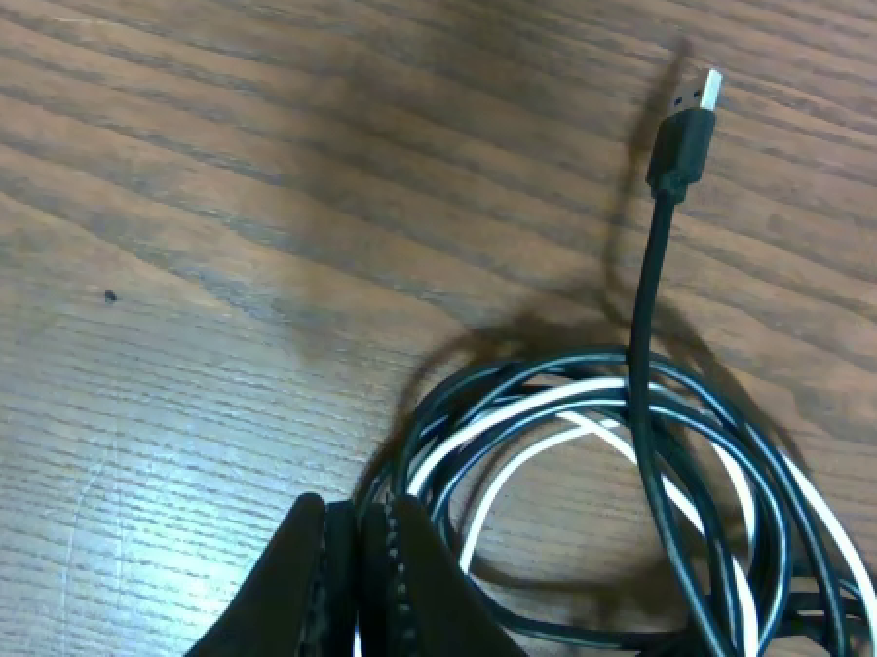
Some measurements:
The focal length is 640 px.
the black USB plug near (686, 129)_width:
1.3 centimeters
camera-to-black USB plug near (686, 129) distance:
15.8 centimeters
